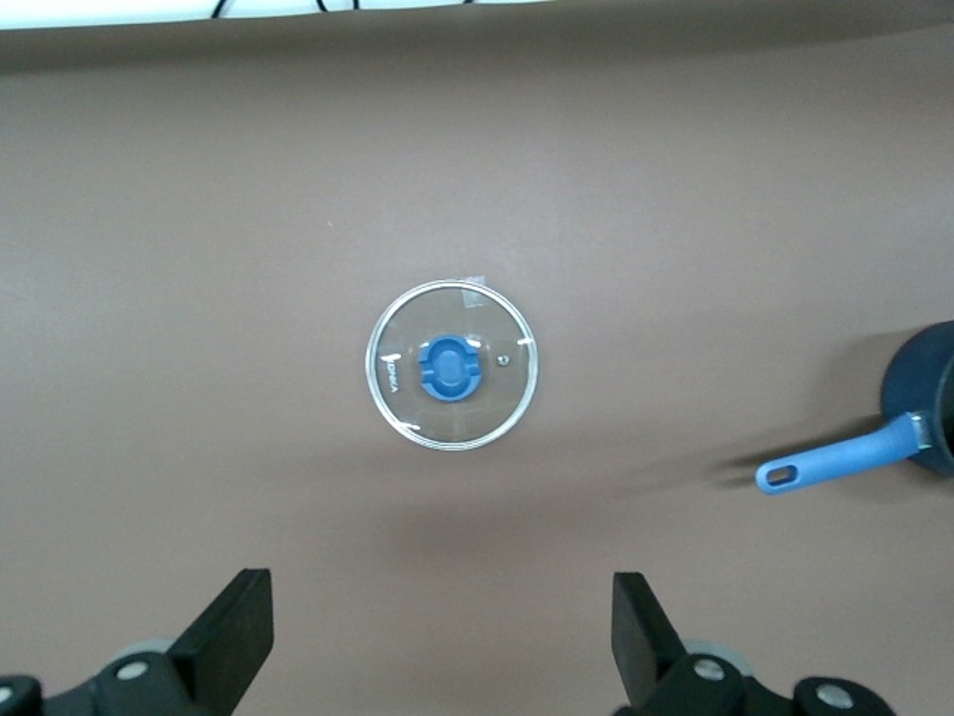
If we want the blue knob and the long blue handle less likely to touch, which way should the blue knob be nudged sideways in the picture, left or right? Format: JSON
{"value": "left"}
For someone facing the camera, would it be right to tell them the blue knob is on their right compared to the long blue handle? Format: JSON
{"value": "yes"}
